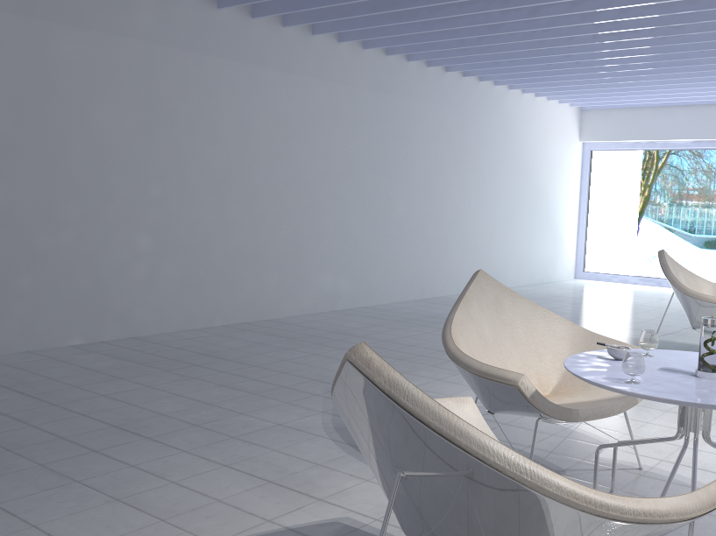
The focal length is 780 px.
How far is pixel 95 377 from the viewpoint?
4408 mm

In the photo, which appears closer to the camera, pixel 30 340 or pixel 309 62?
pixel 30 340

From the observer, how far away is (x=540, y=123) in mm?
10189

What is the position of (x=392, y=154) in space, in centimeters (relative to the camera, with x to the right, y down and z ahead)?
(35, -114, 782)

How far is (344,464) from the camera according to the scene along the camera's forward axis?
3064 mm

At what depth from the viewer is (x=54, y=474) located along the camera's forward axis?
288cm

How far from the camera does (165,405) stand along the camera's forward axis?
3847mm

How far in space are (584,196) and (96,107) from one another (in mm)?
7838

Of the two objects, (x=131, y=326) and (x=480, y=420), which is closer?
(x=480, y=420)

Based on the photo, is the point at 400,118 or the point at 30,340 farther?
the point at 400,118

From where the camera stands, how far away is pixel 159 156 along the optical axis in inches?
225

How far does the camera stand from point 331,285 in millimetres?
7279

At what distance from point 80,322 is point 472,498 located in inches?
172

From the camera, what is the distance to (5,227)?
4898 mm

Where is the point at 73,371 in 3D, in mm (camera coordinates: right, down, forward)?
(-1636, 598, 4520)

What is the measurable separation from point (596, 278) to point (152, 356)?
785 centimetres

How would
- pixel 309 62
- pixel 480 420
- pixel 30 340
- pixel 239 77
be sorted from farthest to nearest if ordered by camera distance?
pixel 309 62 → pixel 239 77 → pixel 30 340 → pixel 480 420

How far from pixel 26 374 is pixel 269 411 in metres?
1.56

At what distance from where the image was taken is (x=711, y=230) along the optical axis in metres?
11.7

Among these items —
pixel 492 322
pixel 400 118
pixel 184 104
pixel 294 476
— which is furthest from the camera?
pixel 400 118

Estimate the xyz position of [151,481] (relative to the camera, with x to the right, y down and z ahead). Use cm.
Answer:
(-75, 77, 283)

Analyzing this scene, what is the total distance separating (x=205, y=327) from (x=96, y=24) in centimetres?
233

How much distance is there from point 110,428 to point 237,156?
3.25m
